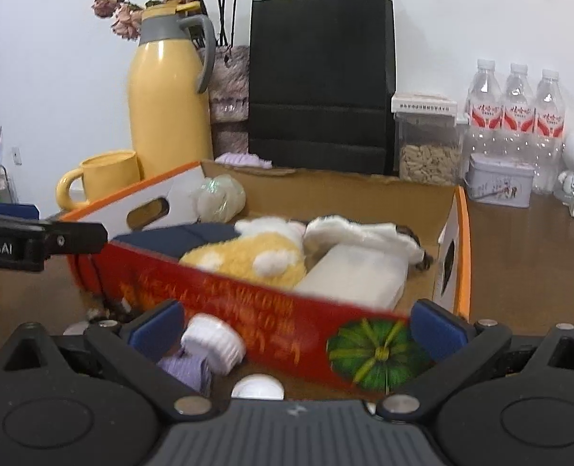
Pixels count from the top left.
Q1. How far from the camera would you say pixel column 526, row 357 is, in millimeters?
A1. 74

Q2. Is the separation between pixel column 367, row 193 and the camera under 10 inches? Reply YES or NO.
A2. NO

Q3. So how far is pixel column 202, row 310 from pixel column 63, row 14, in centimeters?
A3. 123.0

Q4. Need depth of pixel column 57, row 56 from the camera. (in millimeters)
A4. 935

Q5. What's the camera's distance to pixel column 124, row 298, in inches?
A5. 10.3

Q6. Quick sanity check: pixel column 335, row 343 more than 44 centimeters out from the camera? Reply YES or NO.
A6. NO

